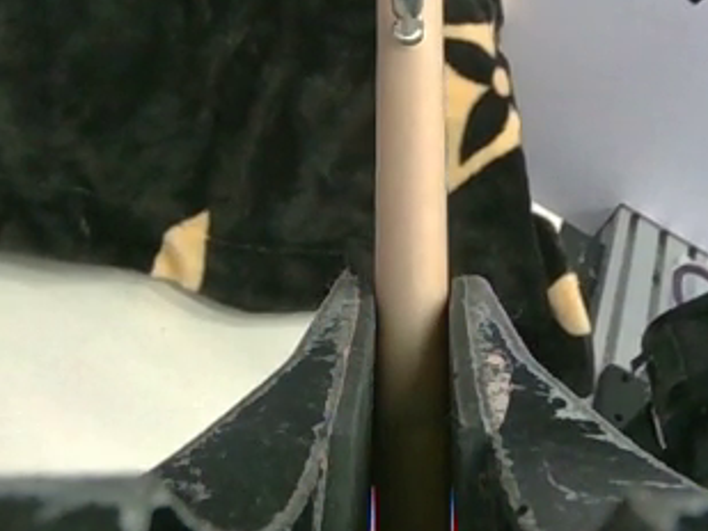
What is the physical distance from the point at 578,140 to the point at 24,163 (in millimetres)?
488

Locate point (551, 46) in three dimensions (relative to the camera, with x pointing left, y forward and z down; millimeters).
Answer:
(-164, 800, -182)

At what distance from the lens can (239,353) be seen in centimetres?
57.8

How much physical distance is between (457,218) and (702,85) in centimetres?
32.5

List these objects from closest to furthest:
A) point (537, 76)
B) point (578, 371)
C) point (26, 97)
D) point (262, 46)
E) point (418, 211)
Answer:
1. point (418, 211)
2. point (26, 97)
3. point (262, 46)
4. point (578, 371)
5. point (537, 76)

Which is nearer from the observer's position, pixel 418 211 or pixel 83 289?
pixel 418 211

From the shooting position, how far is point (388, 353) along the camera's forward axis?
0.130 m

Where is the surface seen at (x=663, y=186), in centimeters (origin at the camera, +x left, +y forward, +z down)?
(-27.0, 84.4, -6.9)

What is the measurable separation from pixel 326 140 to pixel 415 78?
423mm

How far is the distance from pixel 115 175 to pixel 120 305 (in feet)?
0.253

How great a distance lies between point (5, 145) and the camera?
1.689 feet

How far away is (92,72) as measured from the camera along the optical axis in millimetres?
507

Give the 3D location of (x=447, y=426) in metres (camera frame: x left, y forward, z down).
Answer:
(-0.012, 0.128, 0.020)

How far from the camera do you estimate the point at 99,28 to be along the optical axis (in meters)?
0.504

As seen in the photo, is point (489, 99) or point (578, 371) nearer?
point (489, 99)

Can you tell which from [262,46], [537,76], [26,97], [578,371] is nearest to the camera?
[26,97]

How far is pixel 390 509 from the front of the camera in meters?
0.124

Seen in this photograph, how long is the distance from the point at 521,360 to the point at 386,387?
0.084 ft

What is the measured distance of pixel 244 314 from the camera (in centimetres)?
60.2

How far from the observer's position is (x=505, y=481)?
7.6cm

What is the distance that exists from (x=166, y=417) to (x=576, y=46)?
461 mm

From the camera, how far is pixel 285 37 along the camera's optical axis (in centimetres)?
54.5

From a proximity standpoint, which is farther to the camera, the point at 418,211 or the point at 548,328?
the point at 548,328
